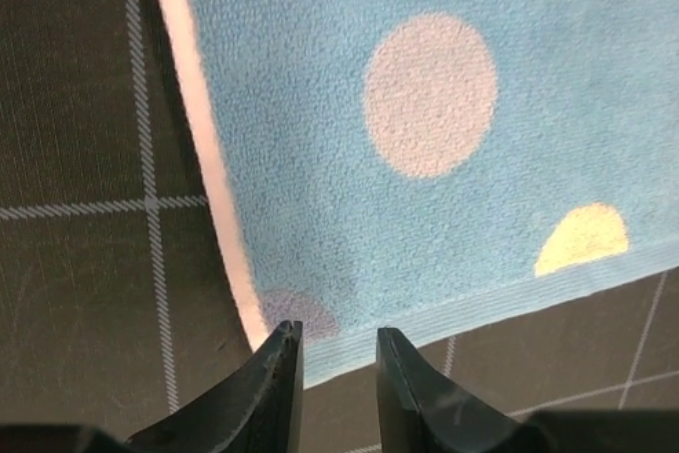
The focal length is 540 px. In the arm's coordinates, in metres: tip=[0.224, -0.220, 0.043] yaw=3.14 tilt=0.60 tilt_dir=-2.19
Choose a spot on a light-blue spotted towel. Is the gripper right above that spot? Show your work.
Light-blue spotted towel: pixel (455, 135)
Going straight down, the gripper lands at: (311, 305)
Gap right in the picture: about 0.046 m
Gap up in the picture: about 0.050 m
Picture right, in the arm's axes = (cos(yaw), sin(yaw)) = (cos(3.14), sin(3.14)) = (-1.000, 0.002)
Picture up, in the arm's axes = (-sin(yaw), cos(yaw)) = (-0.002, -1.000)
Move = gap right * picture right + gap up * picture up = 0.046 * (-1.000, 0.002) + 0.050 * (-0.002, -1.000) = (-0.046, -0.050) m
New position = tip + move = (0.224, -0.220) + (-0.046, -0.050) = (0.178, -0.270) m
Distance to move = sqrt((-0.046)^2 + (-0.050)^2) = 0.068 m
Lined up (within 0.02 m)? 0.068 >= 0.02, so no
